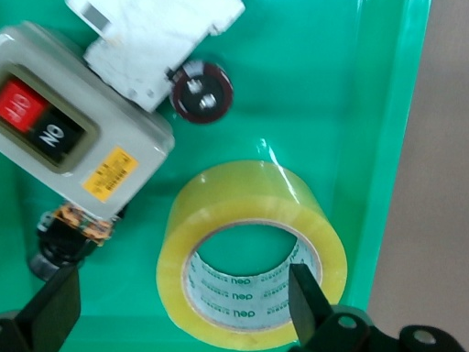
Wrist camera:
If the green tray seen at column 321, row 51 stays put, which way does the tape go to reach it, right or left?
Right
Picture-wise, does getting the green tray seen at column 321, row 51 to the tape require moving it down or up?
Down
